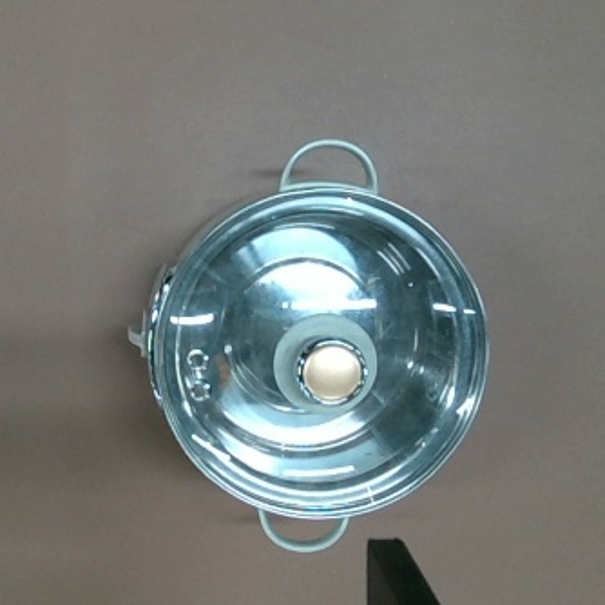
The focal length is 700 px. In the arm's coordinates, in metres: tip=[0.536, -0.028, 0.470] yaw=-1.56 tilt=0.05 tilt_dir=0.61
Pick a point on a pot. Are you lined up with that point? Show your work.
Pot: pixel (308, 339)
Spot straight below the gripper: (203, 330)
Offset right in the image ≈ 0.074 m
Offset up in the image ≈ 0.007 m
Image right, in the arm's axes = (cos(yaw), sin(yaw)) = (cos(-1.56), sin(-1.56)) = (0.011, -1.000)
Image up, in the arm's axes = (-sin(yaw), cos(yaw)) = (1.000, 0.011)
Move = offset right × image right + offset up × image up = 0.074 × (0.011, -1.000) + 0.007 × (1.000, 0.011) = (0.008, -0.074) m
Goal = tip + move = (0.536, -0.028) + (0.008, -0.074) = (0.544, -0.102) m
Distance to move = √(0.008² + (-0.074)²) = 0.074 m
Lined up (within 0.02 m)? 0.074 ≥ 0.02, so no
